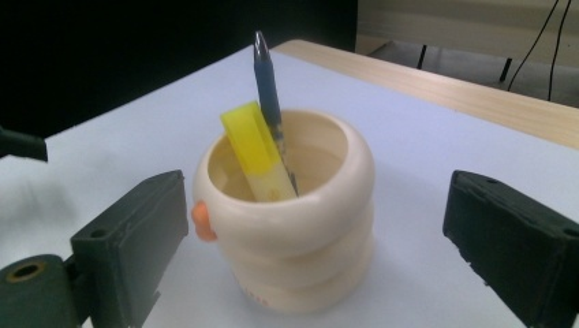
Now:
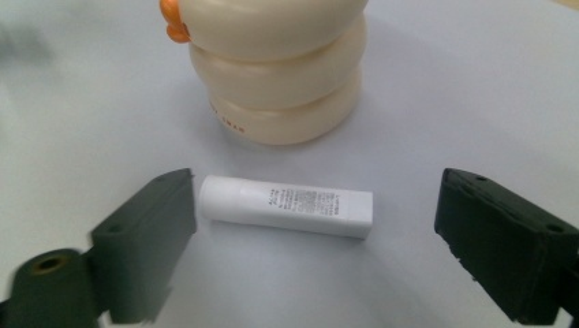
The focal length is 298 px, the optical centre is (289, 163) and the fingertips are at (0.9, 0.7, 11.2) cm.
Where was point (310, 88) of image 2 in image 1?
[330, 268]
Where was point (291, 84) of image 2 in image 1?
[312, 269]
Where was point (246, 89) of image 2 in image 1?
[269, 275]
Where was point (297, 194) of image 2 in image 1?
out of view
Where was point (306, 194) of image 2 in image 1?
out of view
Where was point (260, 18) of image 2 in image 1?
[281, 228]
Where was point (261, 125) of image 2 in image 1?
[284, 298]
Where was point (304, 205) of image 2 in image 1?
out of view
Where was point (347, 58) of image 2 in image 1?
[361, 234]
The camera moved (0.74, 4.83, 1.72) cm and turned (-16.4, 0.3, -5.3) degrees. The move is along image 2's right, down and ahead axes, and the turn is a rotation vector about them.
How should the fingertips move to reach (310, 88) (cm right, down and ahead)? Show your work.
Same point in image 1: (330, 268)
Lens distortion: small
Corrected for the turn = (330, 268) rotated by (16.4, -0.3, 5.3) degrees = (321, 182)
Disparity in y = 182 - 88 = 94 px
Pixels from centre = 182 - 163 = 19 px
Depth = (focal length * move down - pixels from centre * move ahead) / disparity = (298 * 4.83 - 19 * 1.72) / 94 = (1439.34 - 32.68) / 94 = 1406.66 / 94 = 15.0 cm
Right of the camera = (x - centre x) * depth / focal length = (310 - 289) * 15.0 / 298 = 1.1 cm
Down from the camera = (y - centre y) * depth / focal length = (88 - 163) * 15.0 / 298 = -3.8 cm
From the fingertips = (right, down, depth) - fingertips = (1.1, -3.8, 15.0) - (0.9, 0.7, 11.2) = (0.2, -4.5, 3.8) cm
Between the fingers? no
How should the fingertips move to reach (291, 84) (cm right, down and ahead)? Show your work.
Same point in image 1: (312, 269)
Lens distortion: small
Corrected for the turn = (312, 269) rotated by (16.4, -0.3, 5.3) degrees = (304, 181)
Disparity in y = 181 - 84 = 97 px
Pixels from centre = 181 - 163 = 18 px
Depth = (focal length * move down - pixels from centre * move ahead) / disparity = (298 * 4.83 - 18 * 1.72) / 97 = (1439.34 - 30.96) / 97 = 1408.38 / 97 = 14.5 cm
Right of the camera = (x - centre x) * depth / focal length = (291 - 289) * 14.5 / 298 = 0.1 cm
Down from the camera = (y - centre y) * depth / focal length = (84 - 163) * 14.5 / 298 = -3.8 cm
From the fingertips = (right, down, depth) - fingertips = (0.1, -3.8, 14.5) - (0.9, 0.7, 11.2) = (-0.8, -4.5, 3.3) cm
Between the fingers? no
